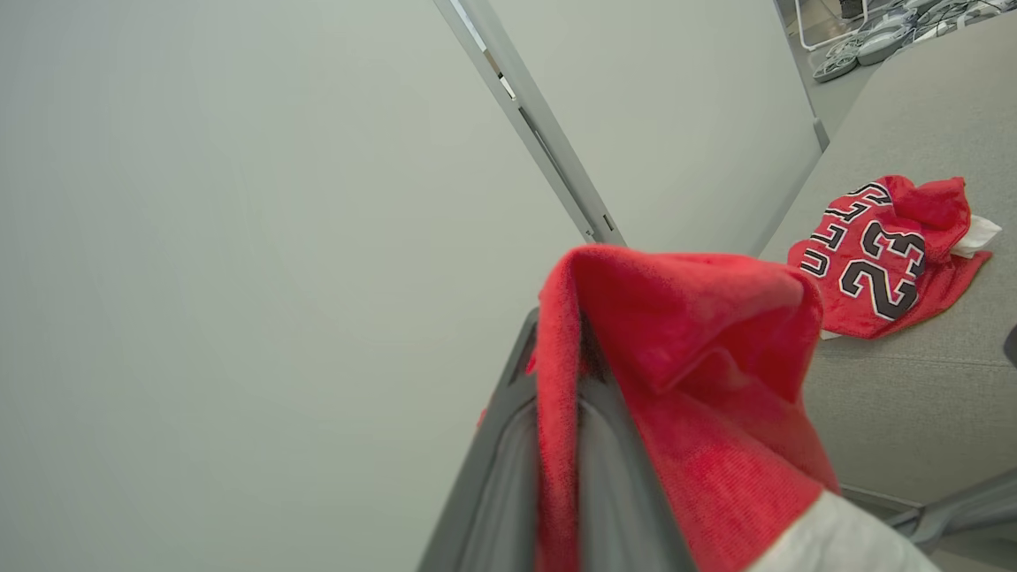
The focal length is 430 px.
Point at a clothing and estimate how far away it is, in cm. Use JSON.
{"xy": [891, 273], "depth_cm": 42.5}
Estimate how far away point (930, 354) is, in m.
0.416
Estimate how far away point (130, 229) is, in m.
0.413
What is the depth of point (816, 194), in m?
0.716
